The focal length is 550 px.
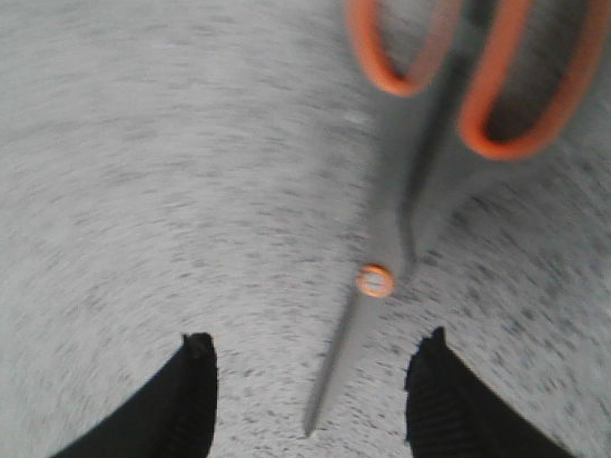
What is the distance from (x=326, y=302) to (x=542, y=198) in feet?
0.30

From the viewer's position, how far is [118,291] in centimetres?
28.9

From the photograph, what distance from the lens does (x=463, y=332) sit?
189 mm

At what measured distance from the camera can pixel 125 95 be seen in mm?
248

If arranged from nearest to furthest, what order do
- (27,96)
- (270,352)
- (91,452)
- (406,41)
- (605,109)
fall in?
(91,452) < (605,109) < (406,41) < (270,352) < (27,96)

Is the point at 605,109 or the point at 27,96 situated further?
the point at 27,96

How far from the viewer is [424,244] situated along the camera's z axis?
18.8 cm

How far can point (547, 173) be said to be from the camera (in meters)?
0.16

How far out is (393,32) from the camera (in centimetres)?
17.4

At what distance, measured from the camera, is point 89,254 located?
294mm

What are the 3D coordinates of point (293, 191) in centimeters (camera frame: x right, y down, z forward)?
(-0.5, -1.4, 21.2)

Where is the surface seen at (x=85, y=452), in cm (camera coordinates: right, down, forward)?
(-2.9, 2.9, 7.3)

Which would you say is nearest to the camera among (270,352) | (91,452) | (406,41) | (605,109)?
(91,452)

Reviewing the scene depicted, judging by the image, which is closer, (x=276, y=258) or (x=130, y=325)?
(x=276, y=258)

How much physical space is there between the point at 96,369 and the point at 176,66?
18.3cm

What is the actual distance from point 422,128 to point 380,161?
19 millimetres

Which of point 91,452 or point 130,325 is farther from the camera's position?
point 130,325

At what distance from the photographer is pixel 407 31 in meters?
0.17

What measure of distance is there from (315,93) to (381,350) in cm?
10.0

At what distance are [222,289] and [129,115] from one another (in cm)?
8.9

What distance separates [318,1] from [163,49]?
7.7 cm

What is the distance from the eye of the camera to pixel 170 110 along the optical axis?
23.5 cm

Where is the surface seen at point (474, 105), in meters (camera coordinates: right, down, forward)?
(0.051, -0.038, 0.166)
